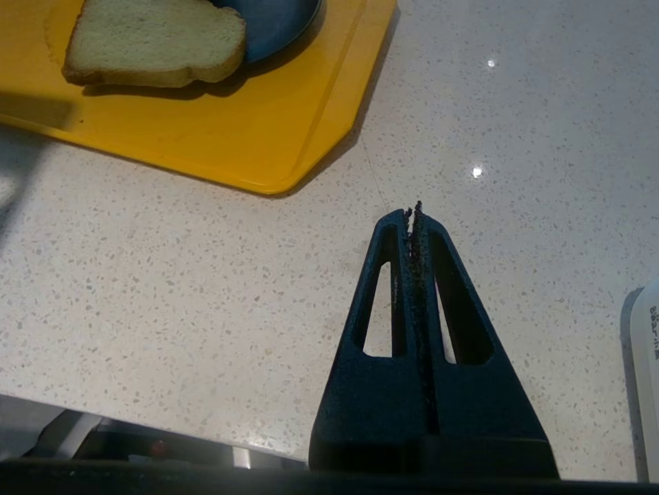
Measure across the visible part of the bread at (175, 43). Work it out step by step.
Real size ≈ 13.1 cm
Edge pixels: (68, 43), (244, 43)
Size in the image = 244 - 68 = 176 px
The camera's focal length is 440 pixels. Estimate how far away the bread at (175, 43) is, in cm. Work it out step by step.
Distance from the camera = focal length * real size / size in the image = 440 * 13.1 / 176 = 32.8 cm
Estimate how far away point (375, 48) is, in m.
0.383
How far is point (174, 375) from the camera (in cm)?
28.0
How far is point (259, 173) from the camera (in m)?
0.342
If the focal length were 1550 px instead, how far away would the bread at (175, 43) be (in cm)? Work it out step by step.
Distance from the camera = focal length * real size / size in the image = 1550 * 13.1 / 176 = 115.4 cm
